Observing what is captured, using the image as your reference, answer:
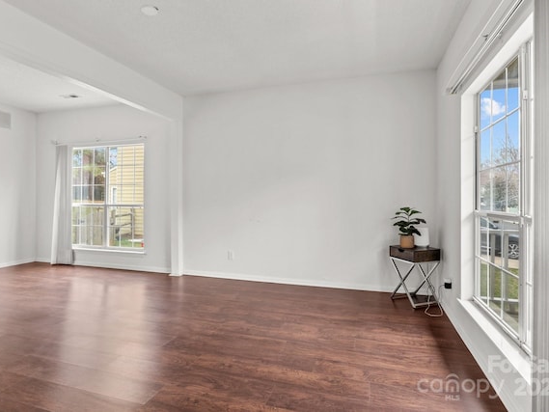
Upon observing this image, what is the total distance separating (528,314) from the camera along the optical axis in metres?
1.87

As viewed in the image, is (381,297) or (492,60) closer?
(492,60)

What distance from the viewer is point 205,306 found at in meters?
3.72

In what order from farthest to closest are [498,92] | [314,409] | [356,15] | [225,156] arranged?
1. [225,156]
2. [356,15]
3. [498,92]
4. [314,409]

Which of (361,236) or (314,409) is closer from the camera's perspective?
(314,409)

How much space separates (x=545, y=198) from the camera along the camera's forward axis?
1298 mm

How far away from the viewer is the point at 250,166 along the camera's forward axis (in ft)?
16.1

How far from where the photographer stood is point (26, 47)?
116 inches

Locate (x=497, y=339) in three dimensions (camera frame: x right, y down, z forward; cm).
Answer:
(141, 85, 208)

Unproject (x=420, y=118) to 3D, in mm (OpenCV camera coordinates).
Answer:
(1839, -1108, 4148)

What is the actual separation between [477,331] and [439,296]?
1363 millimetres

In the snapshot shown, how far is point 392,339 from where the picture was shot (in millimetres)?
2797

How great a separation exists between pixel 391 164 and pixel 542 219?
9.97 ft

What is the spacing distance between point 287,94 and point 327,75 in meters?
0.65

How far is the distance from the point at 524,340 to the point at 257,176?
143 inches

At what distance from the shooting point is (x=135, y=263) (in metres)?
5.73

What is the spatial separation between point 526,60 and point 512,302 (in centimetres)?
151

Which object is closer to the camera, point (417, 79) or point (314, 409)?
point (314, 409)

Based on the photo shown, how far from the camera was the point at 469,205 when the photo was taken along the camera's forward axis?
2.85 meters

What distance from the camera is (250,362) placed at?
7.94 feet

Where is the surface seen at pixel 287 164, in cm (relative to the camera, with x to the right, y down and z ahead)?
(18, -59, 471)

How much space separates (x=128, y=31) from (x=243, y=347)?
10.3 feet

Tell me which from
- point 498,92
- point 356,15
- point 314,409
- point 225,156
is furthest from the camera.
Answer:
point 225,156
